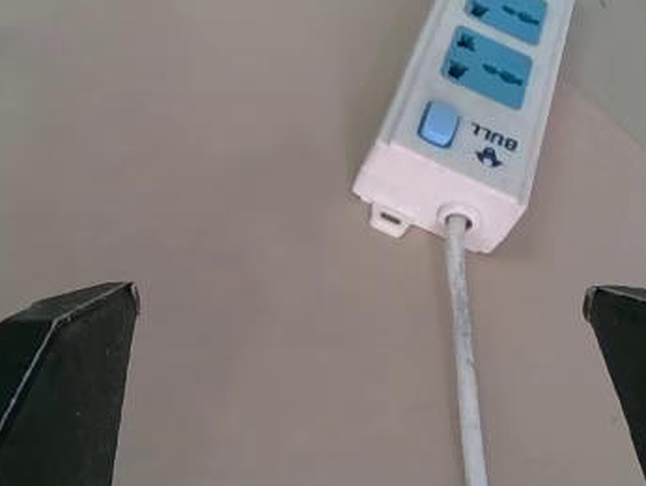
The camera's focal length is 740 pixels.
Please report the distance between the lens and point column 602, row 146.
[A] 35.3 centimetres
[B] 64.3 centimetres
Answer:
[A] 35.3 centimetres
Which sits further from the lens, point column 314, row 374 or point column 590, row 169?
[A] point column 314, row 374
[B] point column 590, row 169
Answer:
[B] point column 590, row 169
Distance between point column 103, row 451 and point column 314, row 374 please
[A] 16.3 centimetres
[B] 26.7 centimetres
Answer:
[A] 16.3 centimetres
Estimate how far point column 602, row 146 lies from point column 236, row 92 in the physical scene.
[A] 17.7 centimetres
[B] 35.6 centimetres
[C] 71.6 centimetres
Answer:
[A] 17.7 centimetres
